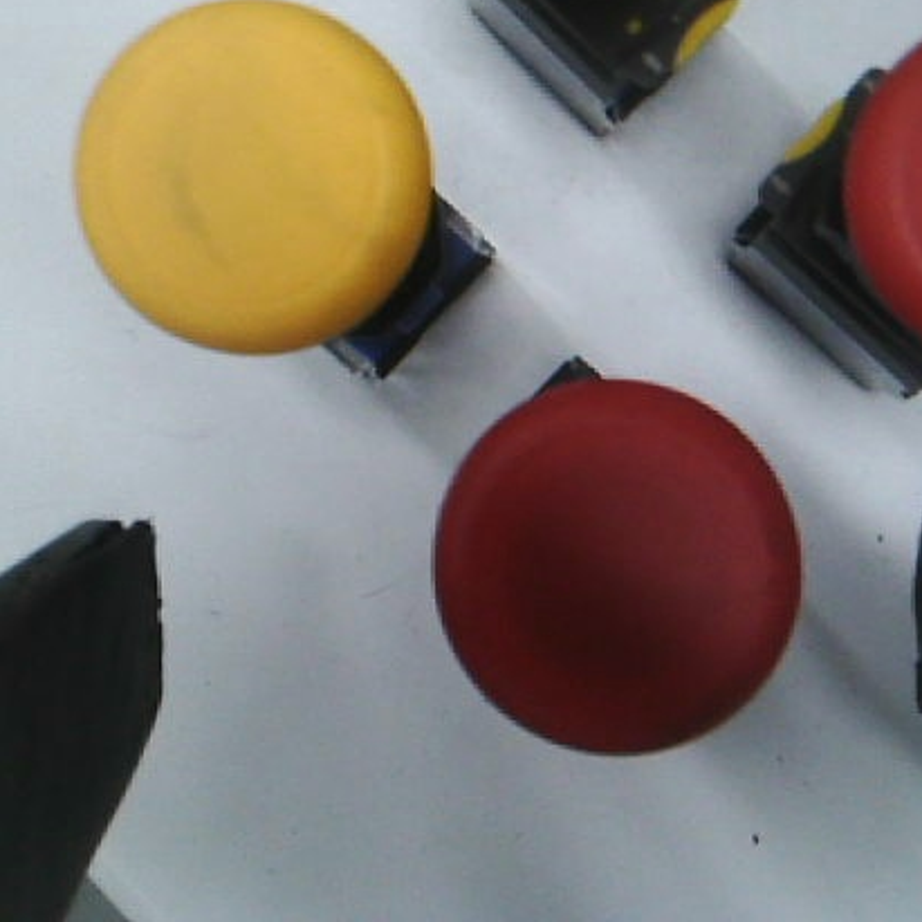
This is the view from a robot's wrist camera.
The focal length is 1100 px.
Question: Width of the yellow button at pixel column 252, row 164 greater than 0.8 inches? Answer in JSON.
Answer: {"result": true}

Question: Grasp planning: width of the red button at pixel column 620, row 579 in inches? Answer in JSON.
Answer: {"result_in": 1.5}

Question: depth from camera for the red button at pixel column 620, row 579
Report lengths in inches. Answer in JSON.
Answer: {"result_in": 4.4}

